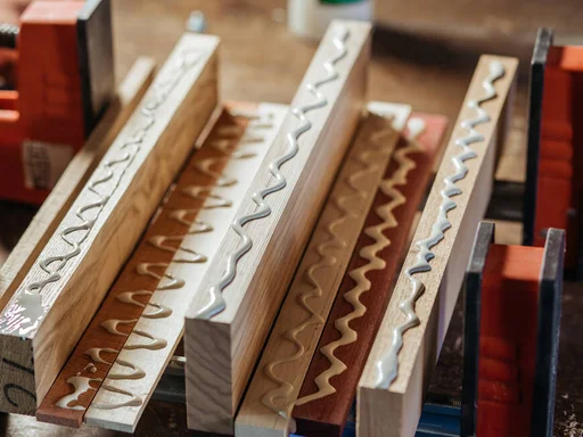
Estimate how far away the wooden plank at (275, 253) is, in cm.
104.8
